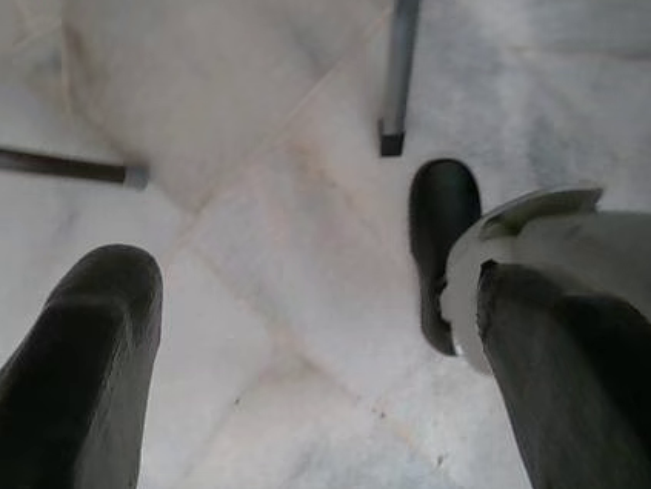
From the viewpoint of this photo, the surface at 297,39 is 618 mm away.
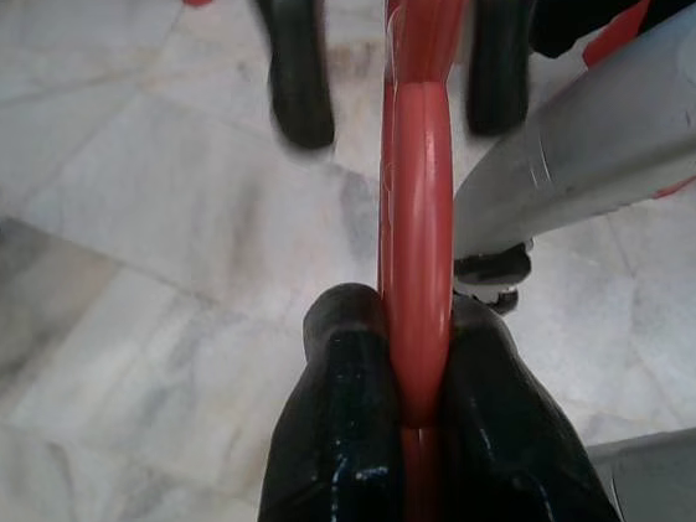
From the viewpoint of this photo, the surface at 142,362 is 869 mm away.
